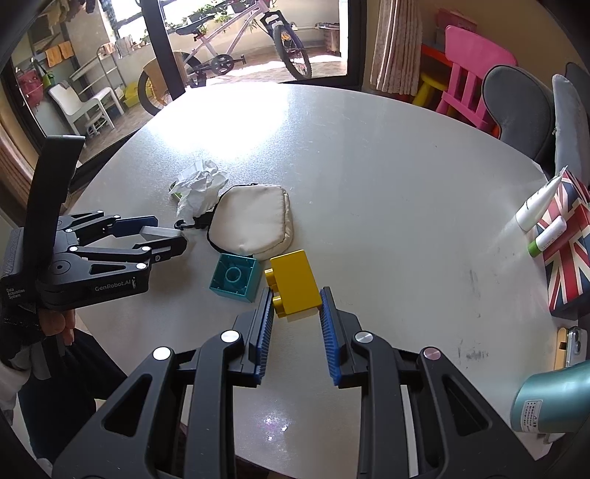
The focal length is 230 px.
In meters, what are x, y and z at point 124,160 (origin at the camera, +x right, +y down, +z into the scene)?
(-0.327, -0.149, 0.324)

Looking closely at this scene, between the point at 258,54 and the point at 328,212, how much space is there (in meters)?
2.678

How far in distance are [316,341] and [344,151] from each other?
217mm

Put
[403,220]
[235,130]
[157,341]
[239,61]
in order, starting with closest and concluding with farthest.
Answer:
[157,341] → [403,220] → [235,130] → [239,61]

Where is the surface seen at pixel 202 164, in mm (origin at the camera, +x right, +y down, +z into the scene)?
(-85, -68, 189)

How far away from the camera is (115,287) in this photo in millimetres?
107

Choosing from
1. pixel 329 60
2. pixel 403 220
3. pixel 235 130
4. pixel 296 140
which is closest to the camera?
pixel 403 220

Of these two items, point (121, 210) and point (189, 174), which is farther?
point (121, 210)

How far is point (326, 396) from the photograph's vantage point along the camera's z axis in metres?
0.135

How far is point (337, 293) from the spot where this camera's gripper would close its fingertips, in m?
0.057

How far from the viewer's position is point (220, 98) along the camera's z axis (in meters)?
0.390

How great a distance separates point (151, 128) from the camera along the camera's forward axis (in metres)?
0.375

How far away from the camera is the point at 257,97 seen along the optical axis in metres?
0.369

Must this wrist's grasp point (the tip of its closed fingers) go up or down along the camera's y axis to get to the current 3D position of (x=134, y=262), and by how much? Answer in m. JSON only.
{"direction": "up", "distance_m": 0.019}

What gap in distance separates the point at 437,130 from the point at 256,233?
0.327 meters

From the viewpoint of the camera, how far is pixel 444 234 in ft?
0.632

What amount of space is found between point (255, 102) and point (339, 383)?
42.6cm

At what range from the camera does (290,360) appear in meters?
0.152

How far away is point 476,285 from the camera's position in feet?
0.531

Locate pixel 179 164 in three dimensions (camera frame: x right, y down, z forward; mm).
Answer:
(-166, -107, 283)

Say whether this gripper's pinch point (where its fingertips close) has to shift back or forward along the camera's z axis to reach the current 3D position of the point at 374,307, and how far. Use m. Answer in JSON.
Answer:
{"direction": "forward", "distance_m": 0.037}

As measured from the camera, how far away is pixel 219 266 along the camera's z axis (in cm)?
17.1

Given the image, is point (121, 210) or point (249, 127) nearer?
point (121, 210)

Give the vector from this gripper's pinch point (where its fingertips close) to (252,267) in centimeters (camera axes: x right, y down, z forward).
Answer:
(-3.3, -1.5, 3.9)

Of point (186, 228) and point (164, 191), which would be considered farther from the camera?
point (164, 191)

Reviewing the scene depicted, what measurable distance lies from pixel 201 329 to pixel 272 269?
0.104 meters

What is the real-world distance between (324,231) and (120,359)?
0.801 ft
